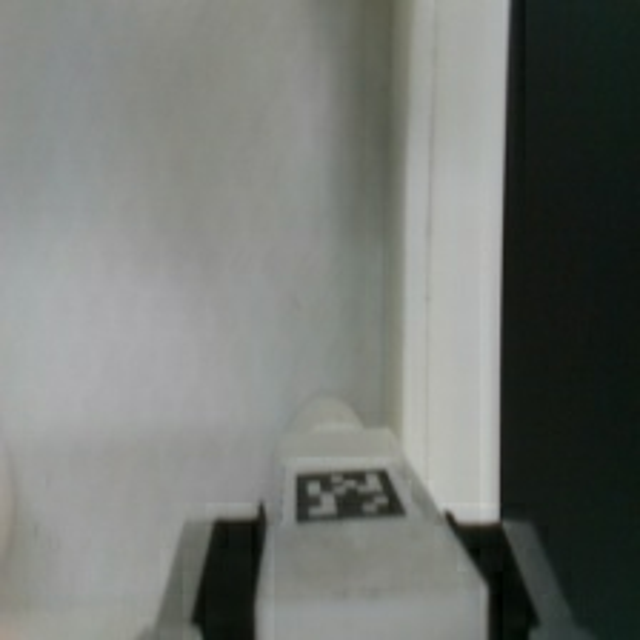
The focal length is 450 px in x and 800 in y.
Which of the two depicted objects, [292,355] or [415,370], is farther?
[292,355]

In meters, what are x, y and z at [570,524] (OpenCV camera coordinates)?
(0.086, 0.041, 0.158)

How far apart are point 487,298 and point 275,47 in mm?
79

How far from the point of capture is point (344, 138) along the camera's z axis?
0.148 metres

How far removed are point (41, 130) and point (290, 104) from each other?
7.7 cm

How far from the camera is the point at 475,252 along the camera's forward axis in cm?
12.5

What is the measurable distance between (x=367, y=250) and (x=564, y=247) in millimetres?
69

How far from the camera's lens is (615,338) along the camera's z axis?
0.159m

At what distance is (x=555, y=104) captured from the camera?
0.155 metres

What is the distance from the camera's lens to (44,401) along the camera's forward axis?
0.464 feet

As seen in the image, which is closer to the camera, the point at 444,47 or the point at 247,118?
the point at 444,47

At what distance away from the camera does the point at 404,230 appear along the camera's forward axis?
124 millimetres

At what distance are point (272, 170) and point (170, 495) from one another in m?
0.068

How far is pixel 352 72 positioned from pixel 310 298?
4.4 cm

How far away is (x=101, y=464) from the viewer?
143 millimetres

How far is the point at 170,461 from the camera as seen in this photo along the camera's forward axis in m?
0.145

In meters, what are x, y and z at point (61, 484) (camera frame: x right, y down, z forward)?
(-0.083, 0.030, 0.142)

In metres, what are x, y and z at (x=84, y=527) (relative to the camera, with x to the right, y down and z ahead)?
(-0.076, 0.038, 0.143)

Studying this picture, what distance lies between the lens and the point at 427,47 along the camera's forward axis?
12.3 cm

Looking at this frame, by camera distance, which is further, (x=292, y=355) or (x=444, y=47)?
(x=292, y=355)

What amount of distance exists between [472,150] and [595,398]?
76 millimetres
